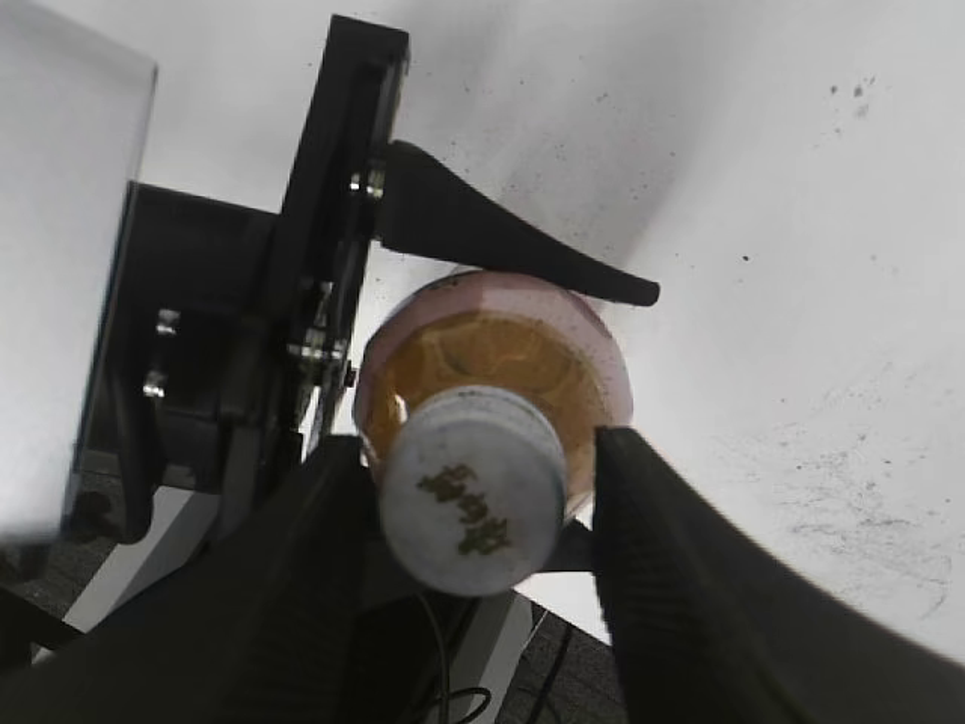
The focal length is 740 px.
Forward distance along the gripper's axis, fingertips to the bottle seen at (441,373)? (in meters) 0.024 meters
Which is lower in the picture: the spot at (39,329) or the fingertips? the fingertips
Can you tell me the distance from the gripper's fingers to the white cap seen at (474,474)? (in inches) 0.7 inches
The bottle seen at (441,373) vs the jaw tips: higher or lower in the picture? higher
